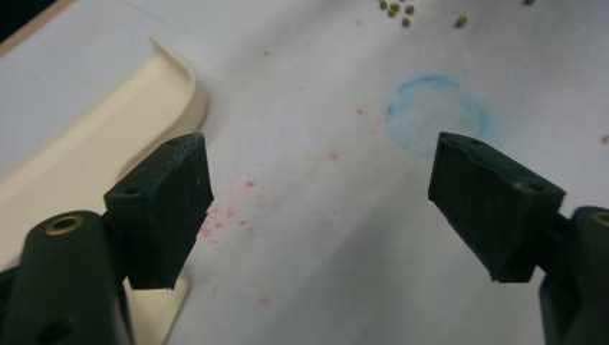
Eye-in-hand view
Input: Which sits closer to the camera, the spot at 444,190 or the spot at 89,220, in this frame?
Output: the spot at 89,220
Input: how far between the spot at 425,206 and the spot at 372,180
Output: 3 centimeters
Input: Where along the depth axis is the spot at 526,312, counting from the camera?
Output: 11 centimeters
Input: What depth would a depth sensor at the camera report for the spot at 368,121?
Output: 16 centimeters
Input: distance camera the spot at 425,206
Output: 13 centimeters
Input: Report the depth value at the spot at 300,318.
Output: 13 centimeters
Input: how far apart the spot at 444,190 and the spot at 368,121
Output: 7 centimeters
